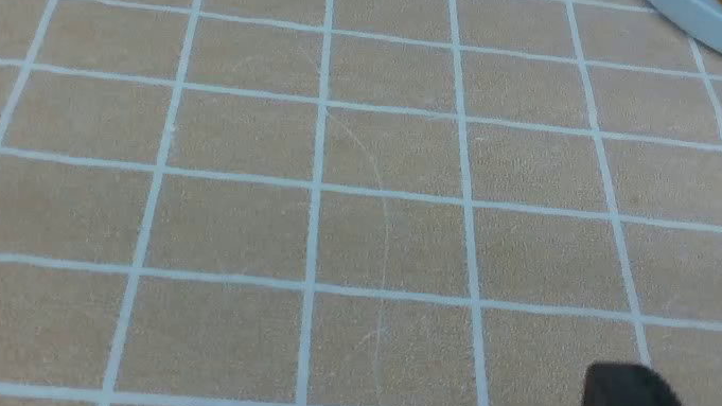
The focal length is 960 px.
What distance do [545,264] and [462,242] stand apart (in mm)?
25

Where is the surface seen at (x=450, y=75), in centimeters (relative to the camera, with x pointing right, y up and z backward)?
(3.1, 4.5, -33.7)

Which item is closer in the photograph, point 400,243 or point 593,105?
point 400,243

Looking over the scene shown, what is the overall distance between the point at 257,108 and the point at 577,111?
112mm

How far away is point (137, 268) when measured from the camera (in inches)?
10.29

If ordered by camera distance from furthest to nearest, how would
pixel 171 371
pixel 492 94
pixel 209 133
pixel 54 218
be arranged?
pixel 492 94
pixel 209 133
pixel 54 218
pixel 171 371

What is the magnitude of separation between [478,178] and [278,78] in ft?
0.248

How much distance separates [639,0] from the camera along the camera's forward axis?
0.387 metres

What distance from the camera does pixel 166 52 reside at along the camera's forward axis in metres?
0.322

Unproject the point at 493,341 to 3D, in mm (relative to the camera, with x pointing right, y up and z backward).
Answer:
(36, -38, -264)

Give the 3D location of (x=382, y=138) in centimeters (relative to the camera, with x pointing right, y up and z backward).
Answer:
(0.7, 2.1, -31.1)

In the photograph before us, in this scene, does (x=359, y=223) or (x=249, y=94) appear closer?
(x=359, y=223)

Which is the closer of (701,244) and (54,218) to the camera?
(54,218)

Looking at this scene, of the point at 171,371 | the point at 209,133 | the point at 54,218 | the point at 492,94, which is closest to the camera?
the point at 171,371

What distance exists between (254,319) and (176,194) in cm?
4.9

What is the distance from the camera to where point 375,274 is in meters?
0.273

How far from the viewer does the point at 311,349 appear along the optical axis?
25.3 cm

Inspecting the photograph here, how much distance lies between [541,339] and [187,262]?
3.96 inches

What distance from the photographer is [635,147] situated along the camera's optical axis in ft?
1.073

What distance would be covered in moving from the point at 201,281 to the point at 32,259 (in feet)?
0.149

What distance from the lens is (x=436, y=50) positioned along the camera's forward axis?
13.61 inches

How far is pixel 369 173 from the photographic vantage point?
11.77 inches

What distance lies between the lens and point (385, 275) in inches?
10.75
